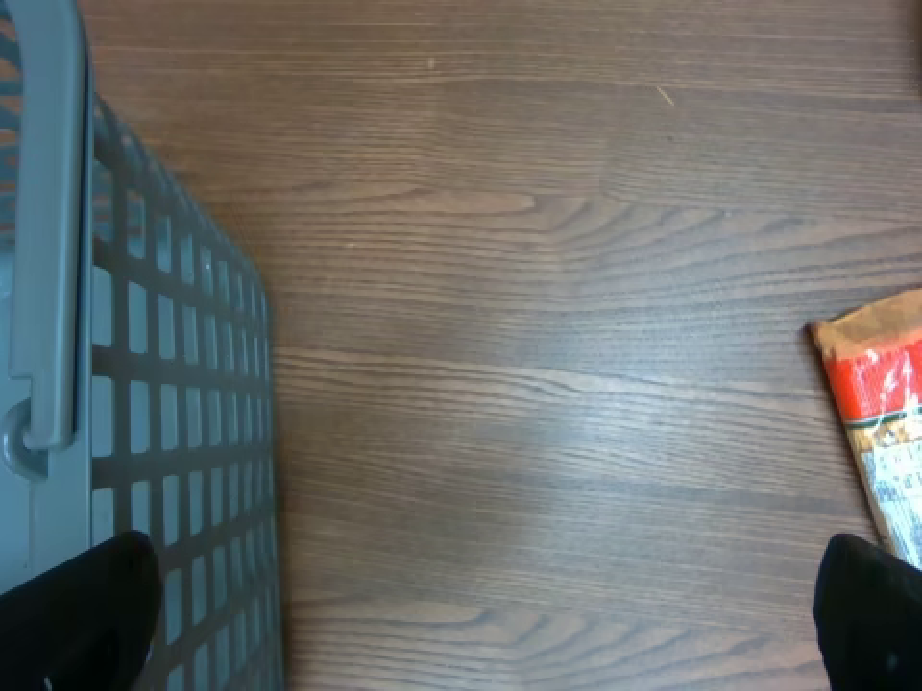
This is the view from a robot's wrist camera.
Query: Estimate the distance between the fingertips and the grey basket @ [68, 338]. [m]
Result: 0.135 metres.
